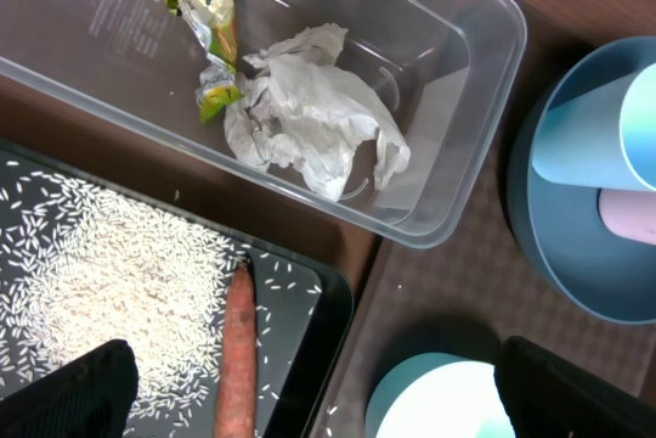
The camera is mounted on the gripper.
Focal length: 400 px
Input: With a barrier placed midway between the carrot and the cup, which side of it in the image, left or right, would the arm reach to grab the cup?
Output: Right.
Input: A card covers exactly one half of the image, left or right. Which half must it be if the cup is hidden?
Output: Right.
